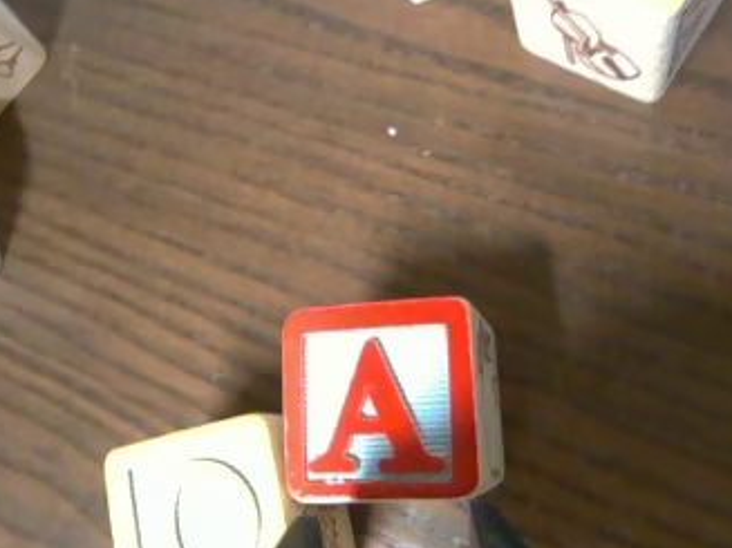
**Looking at this photo, is point 229,482 farther from the camera than point 426,238?**
no

**Say which is more distant from the camera: point 354,412 or point 238,231.**
point 238,231

**I wonder if point 473,475 is further away from the camera than point 632,515.**
no

